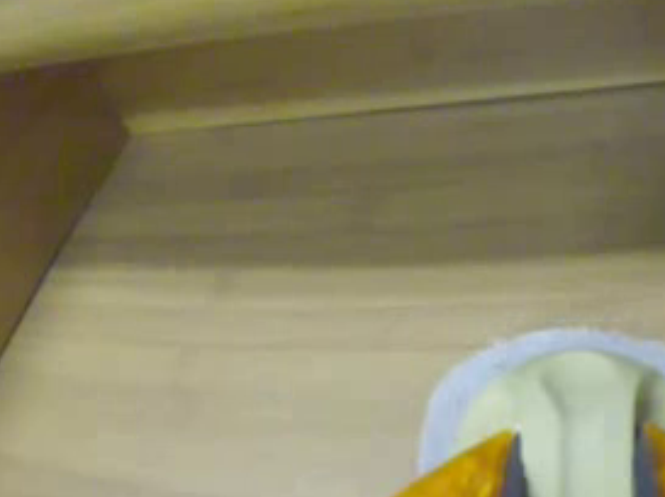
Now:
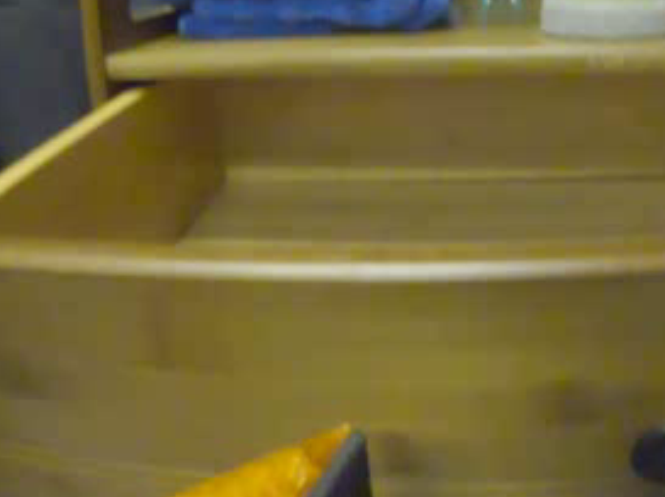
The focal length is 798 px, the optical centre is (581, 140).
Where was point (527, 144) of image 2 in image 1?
[549, 54]
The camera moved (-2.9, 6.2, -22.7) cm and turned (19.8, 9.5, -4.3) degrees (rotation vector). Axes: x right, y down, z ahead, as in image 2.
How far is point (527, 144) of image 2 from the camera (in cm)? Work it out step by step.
In image 1: (549, 54)
Lens distortion: too large to triangulate
Depth by eye ≈ 52.7 cm
